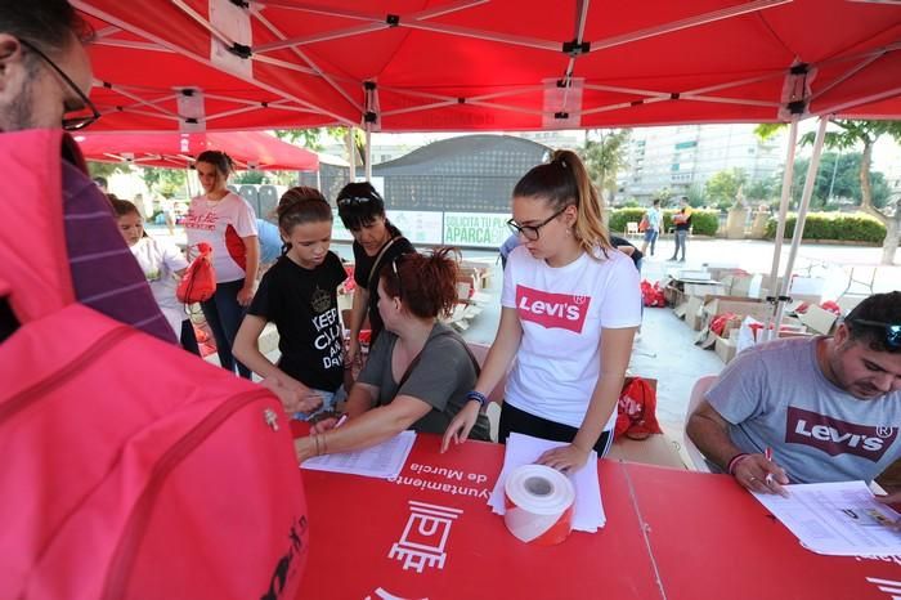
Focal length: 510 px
How much is the width of the plastic roll at pixel column 538, row 505? Answer in cm.
15 cm
How much is the width of the girl in white t-shirt at pixel column 560, row 321? Answer in cm.
35 cm
Between the plastic roll at pixel column 538, row 505 and the girl in white t-shirt at pixel column 560, row 321, what's closest to the camera?
the plastic roll
